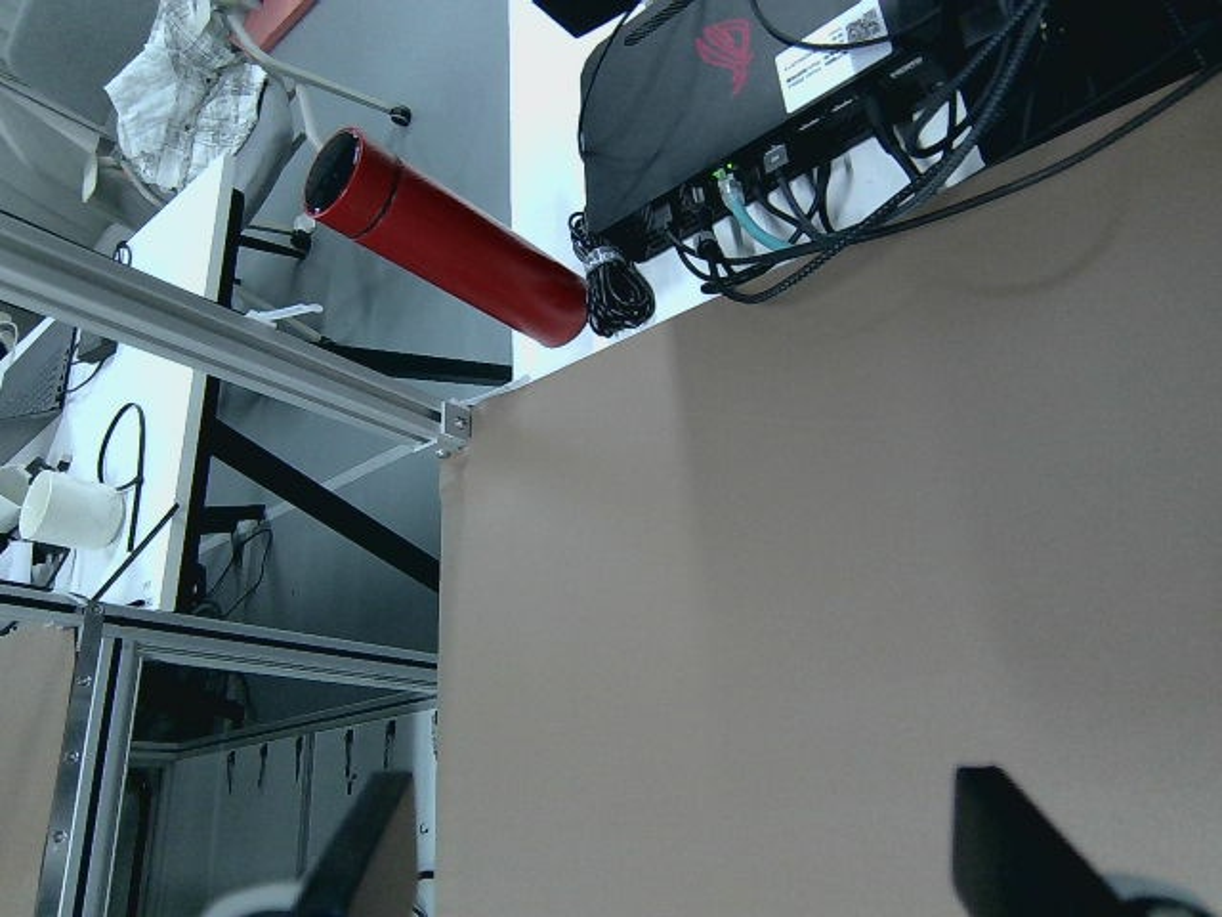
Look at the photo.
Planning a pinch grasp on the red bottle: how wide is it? about 5.8 centimeters
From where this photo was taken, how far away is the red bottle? about 59.2 centimeters
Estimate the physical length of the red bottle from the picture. about 21.7 centimeters
